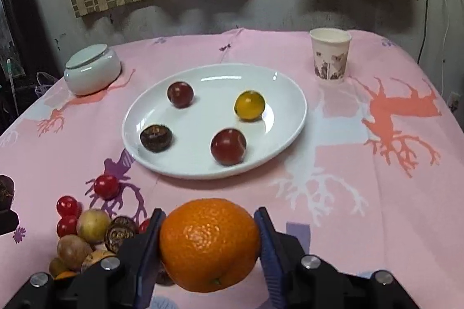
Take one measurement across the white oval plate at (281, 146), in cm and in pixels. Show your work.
Real size ≈ 24.7 cm
Opposite edges: (122, 138), (307, 104)
Apparent size = sqrt((307 - 122)^2 + (138 - 104)^2) = 188 px
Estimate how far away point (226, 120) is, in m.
0.356
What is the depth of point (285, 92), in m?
0.359
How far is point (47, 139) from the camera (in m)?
0.411
